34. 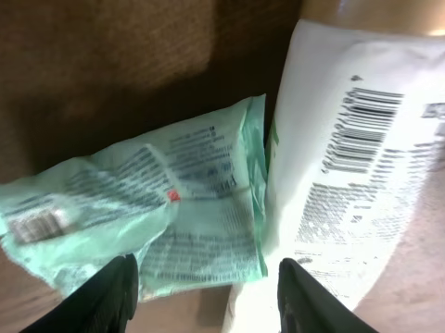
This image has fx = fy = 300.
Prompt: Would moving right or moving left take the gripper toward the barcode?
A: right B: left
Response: A: right

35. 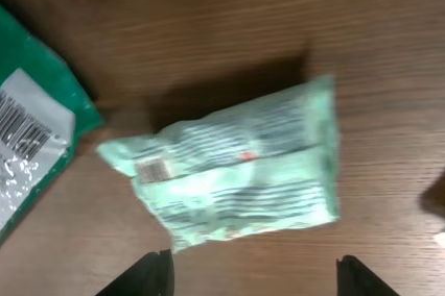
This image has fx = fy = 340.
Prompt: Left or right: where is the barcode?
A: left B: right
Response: A: left

